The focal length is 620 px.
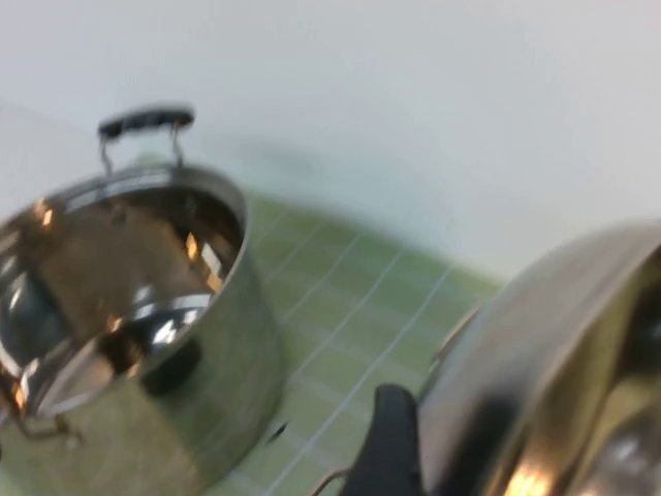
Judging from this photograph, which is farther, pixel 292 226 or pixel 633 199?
pixel 292 226

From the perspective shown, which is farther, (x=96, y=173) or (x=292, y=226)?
(x=96, y=173)

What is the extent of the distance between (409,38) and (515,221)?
0.468 ft

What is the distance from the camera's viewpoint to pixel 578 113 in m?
0.35

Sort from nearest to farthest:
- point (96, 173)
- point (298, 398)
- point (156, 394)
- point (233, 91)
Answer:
point (156, 394) < point (298, 398) < point (233, 91) < point (96, 173)

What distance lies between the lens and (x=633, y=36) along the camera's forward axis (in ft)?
0.98

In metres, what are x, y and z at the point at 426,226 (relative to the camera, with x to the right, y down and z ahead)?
(0.079, -0.028, 0.508)

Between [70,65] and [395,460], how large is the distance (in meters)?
0.76

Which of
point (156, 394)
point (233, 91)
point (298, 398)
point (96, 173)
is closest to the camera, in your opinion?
point (156, 394)

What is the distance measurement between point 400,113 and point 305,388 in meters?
0.21

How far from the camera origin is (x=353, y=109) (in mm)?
471

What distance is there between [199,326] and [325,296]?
7.17 inches

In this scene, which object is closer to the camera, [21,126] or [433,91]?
[433,91]

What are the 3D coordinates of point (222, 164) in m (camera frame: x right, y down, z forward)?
(-0.112, -0.103, 0.664)

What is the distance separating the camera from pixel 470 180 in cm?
43.7

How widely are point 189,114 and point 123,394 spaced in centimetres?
24.2

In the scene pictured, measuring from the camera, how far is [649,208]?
0.36 m

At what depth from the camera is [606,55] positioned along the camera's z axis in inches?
12.40

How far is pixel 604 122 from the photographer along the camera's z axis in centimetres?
34.1

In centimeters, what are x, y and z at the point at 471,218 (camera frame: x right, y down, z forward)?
(10.6, -3.2, 46.3)

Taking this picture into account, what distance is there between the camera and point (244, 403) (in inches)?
16.19

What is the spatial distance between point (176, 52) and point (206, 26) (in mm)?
67

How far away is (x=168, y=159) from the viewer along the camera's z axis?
0.75 meters
